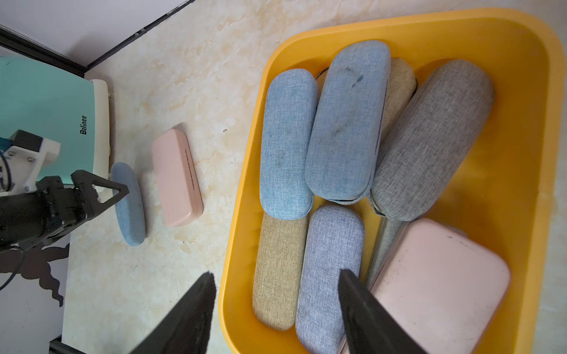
Which horizontal direction in the frame leads the pink case located at (176, 177) to the yellow tub located at (497, 198)? -> right
Tell me whether the pink case located at (176, 177) has to head closer to the camera or farther from the camera to reach the yellow tub located at (497, 198). -> closer
